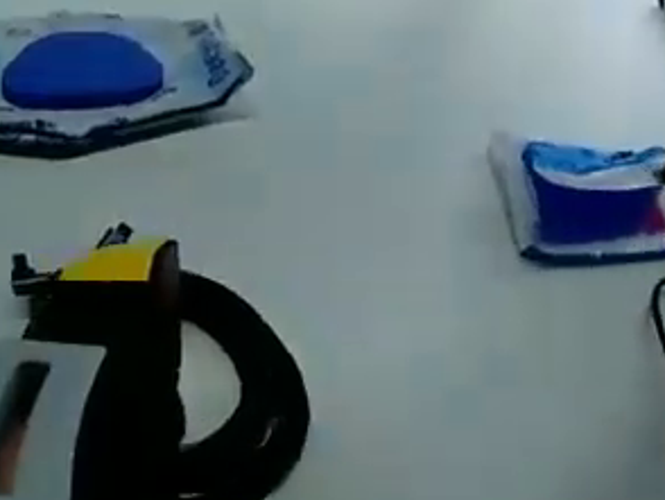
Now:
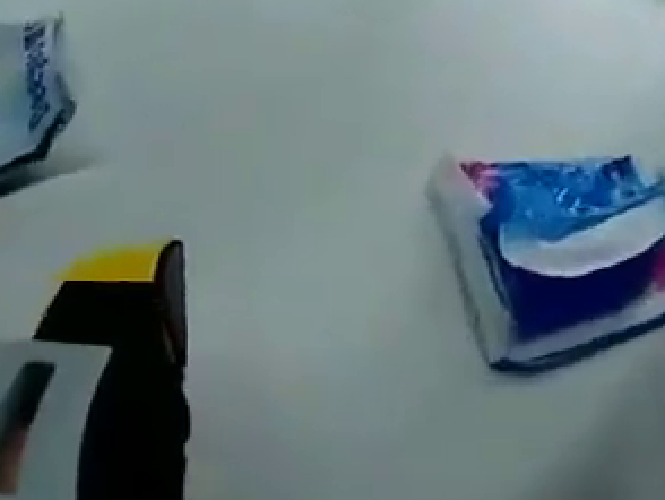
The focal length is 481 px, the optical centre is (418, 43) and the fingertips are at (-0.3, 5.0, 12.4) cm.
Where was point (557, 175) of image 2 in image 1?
[578, 152]
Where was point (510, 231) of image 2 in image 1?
[541, 160]
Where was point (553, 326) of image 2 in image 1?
[571, 240]
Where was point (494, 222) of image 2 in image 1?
[529, 155]
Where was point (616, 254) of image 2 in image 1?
[616, 185]
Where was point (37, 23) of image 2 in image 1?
[197, 21]
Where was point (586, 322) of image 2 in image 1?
[592, 239]
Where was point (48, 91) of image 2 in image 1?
[227, 62]
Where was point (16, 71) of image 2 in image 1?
[188, 49]
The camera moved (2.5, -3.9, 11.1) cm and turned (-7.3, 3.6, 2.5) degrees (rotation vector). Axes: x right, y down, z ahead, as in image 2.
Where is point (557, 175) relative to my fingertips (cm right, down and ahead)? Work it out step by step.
Same point in image 1: (578, 152)
Lens distortion: small
Corrected for the turn = (578, 152) rotated by (7.3, -3.6, -2.5) degrees = (545, 82)
Shift in y = 82 - 175 = -93 px
Pixels from centre = 82 - 43 = 39 px
Depth = (focal length * move down - pixels from centre * move ahead) / shift = (481 * (-3.9) - 39 * 11.1) / (-93) = (-1875.9 - 432.9) / (-93) = -2308.8 / (-93) = 24.8 cm
Right of the camera ≈ 7.6 cm
Down from the camera ≈ 7.2 cm
From the fingertips = (right, down, depth) - fingertips = (7.6, 7.2, 24.8) - (-0.3, 5.0, 12.4) = (7.9, 2.2, 12.4) cm
Would the fingertips close on that exact spot? no
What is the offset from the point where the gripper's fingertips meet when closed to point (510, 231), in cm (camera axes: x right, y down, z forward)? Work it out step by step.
Same point in image 1: (541, 160)
Lens distortion: large, but it has little effect on this depth
Corrected for the turn = (541, 160) rotated by (7.3, -3.6, -2.5) degrees = (510, 91)
Shift in y = 91 - 231 = -140 px
Pixels from centre = 91 - 43 = 48 px
Depth = (focal length * move down - pixels from centre * move ahead) / shift = (481 * (-3.9) - 48 * 11.1) / (-140) = (-1875.9 - 532.8) / (-140) = -2408.7 / (-140) = 17.2 cm
Right of the camera ≈ 3.5 cm
Down from the camera ≈ 7.2 cm
From the fingertips = (right, down, depth) - fingertips = (3.5, 7.2, 17.2) - (-0.3, 5.0, 12.4) = (3.8, 2.2, 4.8) cm
Would the fingertips close on that exact spot? no
